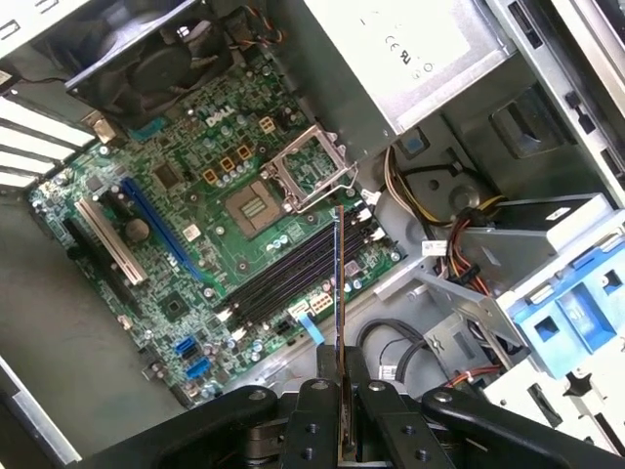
<question>farther from camera: the surface at (86, 257) than the surface at (487, 323)? True or false?</question>
<answer>True.</answer>
<question>Which of the green motherboard at (176, 225) and the surface at (607, 233) is the camera farther from?</question>
<answer>The green motherboard at (176, 225).</answer>
<question>Checking: how far is the green motherboard at (176, 225) from the surface at (607, 233)? [centimeters]</question>
<answer>31.5 cm.</answer>
<question>Find out if the surface at (158, 360) is farther than 59 cm from the camera
True or false?</question>
<answer>False.</answer>
<question>Need the farther of the surface at (303, 275) and the surface at (33, 308) from the camera.</question>
<answer>The surface at (303, 275).</answer>
<question>I'd like the distance from the camera to the surface at (460, 22). [centimeters]</question>
<answer>20.9 cm.</answer>
<question>Estimate the distance that separates the surface at (303, 275) and the surface at (460, 22). [centimeters]</question>
<answer>22.3 cm.</answer>
